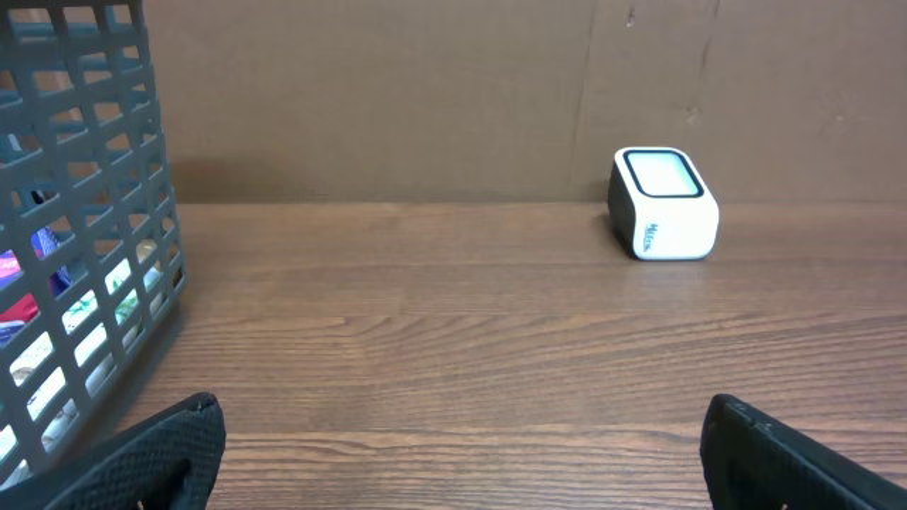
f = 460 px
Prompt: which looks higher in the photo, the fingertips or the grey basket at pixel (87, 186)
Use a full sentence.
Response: In the photo, the grey basket at pixel (87, 186) appears higher than the fingertips.

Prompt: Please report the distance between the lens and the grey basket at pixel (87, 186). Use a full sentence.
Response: The distance from the camera to the grey basket at pixel (87, 186) is 26.6 cm.

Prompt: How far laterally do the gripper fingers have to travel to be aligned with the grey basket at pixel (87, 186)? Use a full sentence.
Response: The sideways correction needed to align the end effector with the grey basket at pixel (87, 186) is 21.5 cm left.

